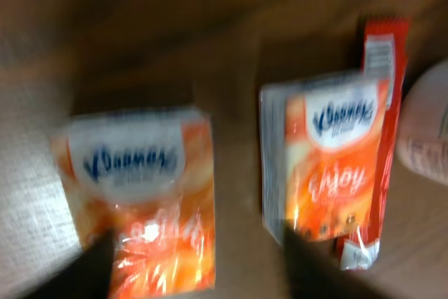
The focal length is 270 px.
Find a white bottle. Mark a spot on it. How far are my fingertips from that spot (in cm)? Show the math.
Where the fingertips would meet: pixel (192, 247), depth: about 9.5 cm
White bottle: pixel (429, 137), depth: about 12.3 cm
Ahead = object depth - fingertip depth = 12.3 - 9.5 = 2.8 cm
Right of the fingertips: about 10.9 cm
Down from the fingertips: about -4.0 cm
Total distance = sqrt(ahead^2 + right^2 + down^2) = sqrt(2.8^2 + 10.9^2 + (-4.0)^2) = 11.9 cm
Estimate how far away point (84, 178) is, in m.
0.084
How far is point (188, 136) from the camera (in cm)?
8.9
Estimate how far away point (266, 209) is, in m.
0.139
